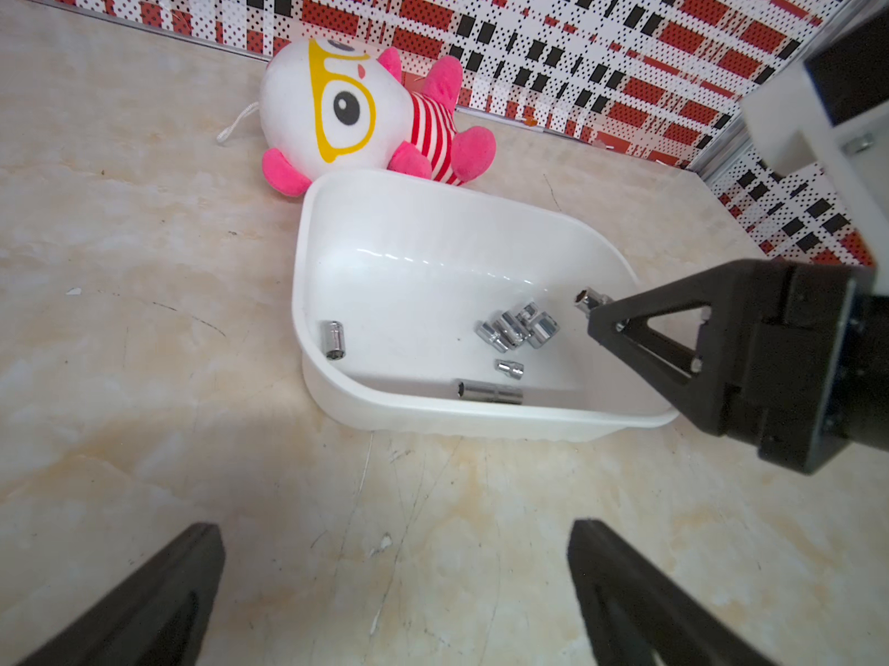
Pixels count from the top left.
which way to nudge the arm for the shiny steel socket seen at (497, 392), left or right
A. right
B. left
A
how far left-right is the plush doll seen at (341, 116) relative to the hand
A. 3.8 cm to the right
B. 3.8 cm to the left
B
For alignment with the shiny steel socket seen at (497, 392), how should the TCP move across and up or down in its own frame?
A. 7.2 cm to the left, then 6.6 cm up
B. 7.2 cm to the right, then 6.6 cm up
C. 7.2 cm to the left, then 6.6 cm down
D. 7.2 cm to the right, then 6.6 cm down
D
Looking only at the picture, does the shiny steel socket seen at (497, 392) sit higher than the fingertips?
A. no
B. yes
B
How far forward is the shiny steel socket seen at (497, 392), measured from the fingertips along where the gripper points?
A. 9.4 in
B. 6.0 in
B
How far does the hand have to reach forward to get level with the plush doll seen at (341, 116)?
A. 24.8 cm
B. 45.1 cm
A
